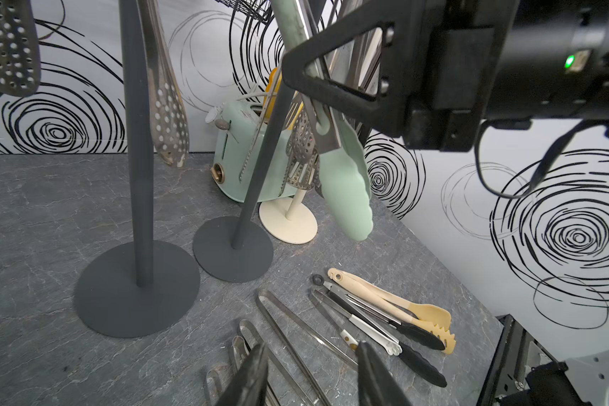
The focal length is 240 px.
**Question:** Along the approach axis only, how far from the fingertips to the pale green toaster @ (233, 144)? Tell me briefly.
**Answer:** Around 14.9 inches to go.

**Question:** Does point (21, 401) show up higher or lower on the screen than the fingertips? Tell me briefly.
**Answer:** In the image, point (21, 401) appears lower than the fingertips.

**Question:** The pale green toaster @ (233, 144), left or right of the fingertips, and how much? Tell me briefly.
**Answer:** That's 5.5 inches to the left.

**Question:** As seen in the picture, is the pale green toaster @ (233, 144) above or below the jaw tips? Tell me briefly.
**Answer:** The pale green toaster @ (233, 144) appears above the jaw tips in the picture.

